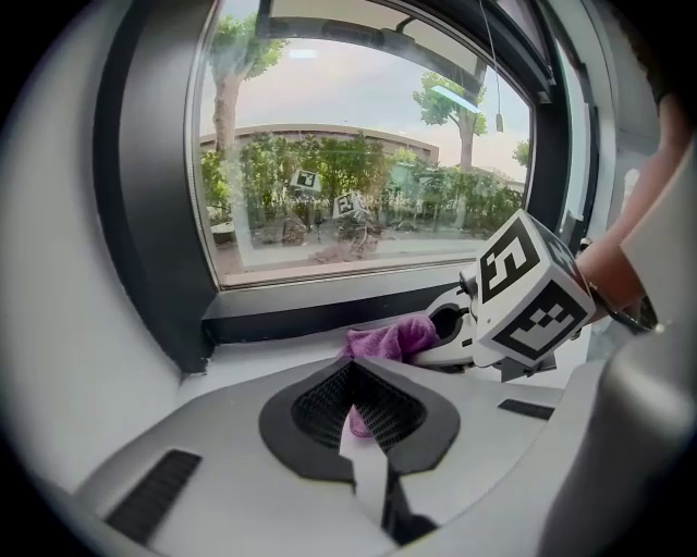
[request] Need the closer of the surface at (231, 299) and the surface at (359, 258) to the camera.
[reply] surface at (231, 299)
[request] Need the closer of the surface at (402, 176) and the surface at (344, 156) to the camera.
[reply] surface at (344, 156)
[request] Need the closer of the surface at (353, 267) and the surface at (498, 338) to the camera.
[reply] surface at (498, 338)
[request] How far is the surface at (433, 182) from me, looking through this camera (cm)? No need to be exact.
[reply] 29
